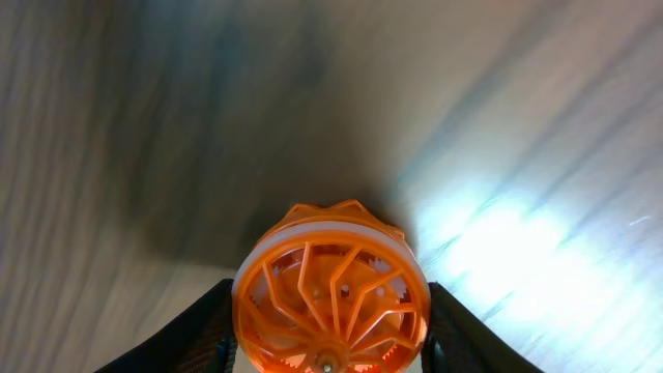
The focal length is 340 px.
the depth at pixel (629, 346) in mm? Answer: 108 mm.
What's the length of the vector from pixel (629, 346) to pixel (499, 319) in mm? Answer: 43 mm.
From this vantage point, how far off is pixel (499, 319) in mm? Answer: 108 mm.
Let me know the depth of pixel (323, 89). I need it in mm. Answer: 90 mm.
What is the distance between the camera and pixel (238, 87) in mm? Answer: 91 mm.
Need depth of pixel (510, 341) from the camera. I need it in mm. Answer: 111 mm.
